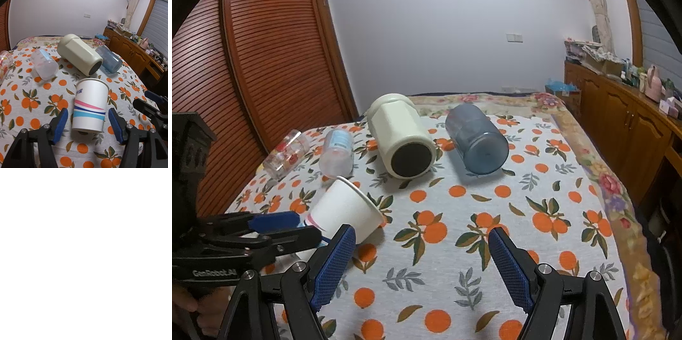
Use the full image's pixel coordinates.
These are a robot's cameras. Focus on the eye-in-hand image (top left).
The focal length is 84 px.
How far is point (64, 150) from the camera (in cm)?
11.2
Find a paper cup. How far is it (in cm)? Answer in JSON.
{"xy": [91, 105], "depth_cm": 12.0}
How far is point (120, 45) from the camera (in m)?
1.524
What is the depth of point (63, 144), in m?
0.119
